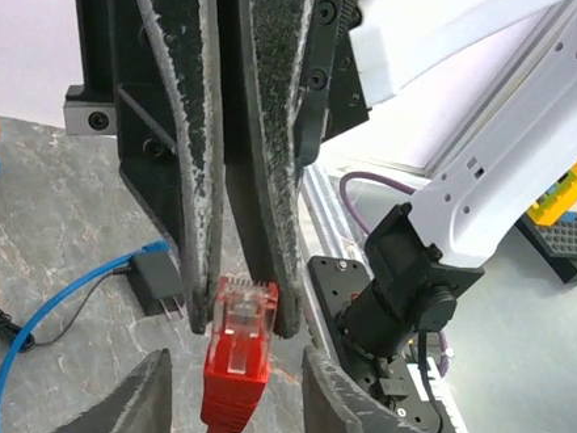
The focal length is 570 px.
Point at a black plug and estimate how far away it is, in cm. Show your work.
Position in the image: (152, 274)
Edges: (145, 251), (165, 312)
Size in pixels = √((165 − 145)² + (312 − 251)²) = 64 px
Actual size ≈ 5.6 cm
Depth = focal length × actual size / size in pixels = 570 × 5.6 / 64 = 49.9 cm
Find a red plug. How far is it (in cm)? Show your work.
Position in the image: (238, 357)
Edges: (207, 353), (269, 362)
Size in pixels = √((269 − 207)² + (362 − 353)²) = 63 px
Actual size ≈ 1.2 cm
Depth = focal length × actual size / size in pixels = 570 × 1.2 / 63 = 10.9 cm
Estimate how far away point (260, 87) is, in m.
0.11
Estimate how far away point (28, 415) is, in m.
0.39
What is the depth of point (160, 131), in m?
0.14
